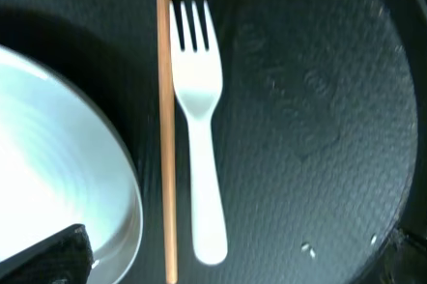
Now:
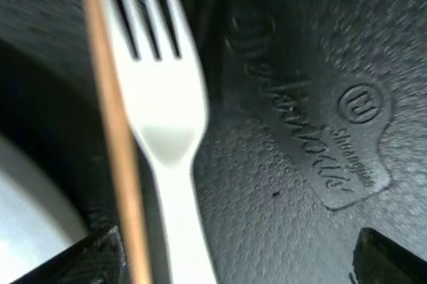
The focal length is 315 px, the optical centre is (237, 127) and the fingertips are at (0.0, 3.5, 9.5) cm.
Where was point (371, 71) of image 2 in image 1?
[320, 61]
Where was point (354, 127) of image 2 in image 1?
[312, 97]
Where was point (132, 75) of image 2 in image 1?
[180, 62]
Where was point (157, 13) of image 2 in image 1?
[198, 24]
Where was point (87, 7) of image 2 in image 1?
[157, 20]
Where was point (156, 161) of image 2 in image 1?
[189, 114]
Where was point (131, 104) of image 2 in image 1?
[176, 78]
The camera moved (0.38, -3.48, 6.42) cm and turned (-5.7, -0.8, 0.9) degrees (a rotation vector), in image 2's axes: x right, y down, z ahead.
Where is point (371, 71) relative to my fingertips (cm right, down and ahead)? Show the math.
In image 1: (320, 61)
Lens distortion: small
Without the rotation = (320, 61) rotated by (5.7, 0.8, -0.9) degrees = (326, 26)
Shift in x = 326 - 371 = -45 px
Pixels from centre = 326 - 237 = 89 px
Depth = (focal length · move right - pixels from centre · move ahead) / shift = (315 · 0.38 - 89 · 6.42) / (-45) = (119.7 - 571.38) / (-45) = -451.68 / (-45) = 10.0 cm
Right of the camera = (x - centre x) · depth / focal length = (371 - 237) · 10.0 / 315 = 4.3 cm
Down from the camera = (y - centre y) · depth / focal length = (71 - 127) · 10.0 / 315 = -1.8 cm
From the fingertips = (right, down, depth) - fingertips = (4.3, -1.8, 10.0) - (0.0, 3.5, 9.5) = (4.3, -5.3, 0.5) cm
Would closing now pinch that exact spot? no
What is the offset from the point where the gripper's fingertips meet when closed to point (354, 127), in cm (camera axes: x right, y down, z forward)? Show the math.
In image 1: (312, 97)
Lens distortion: small
Without the rotation = (312, 97) rotated by (5.7, 0.8, -0.9) degrees = (317, 64)
Shift in y = 64 - 127 = -63 px
Pixels from centre = 64 - 127 = -63 px
Depth = (focal length · move down - pixels from centre · move ahead) / shift = (315 · (-3.48) - (-63) · 6.42) / (-63) = (-1096.2 - (-404.46)) / (-63) = -691.74 / (-63) = 11.0 cm
Right of the camera = (x - centre x) · depth / focal length = (354 - 237) · 11.0 / 315 = 4.1 cm
Down from the camera = (y - centre y) · depth / focal length = (127 - 127) · 11.0 / 315 = 0.0 cm
From the fingertips = (right, down, depth) - fingertips = (4.1, 0.0, 11.0) - (0.0, 3.5, 9.5) = (4.1, -3.5, 1.5) cm
Would closing now pinch that exact spot? no
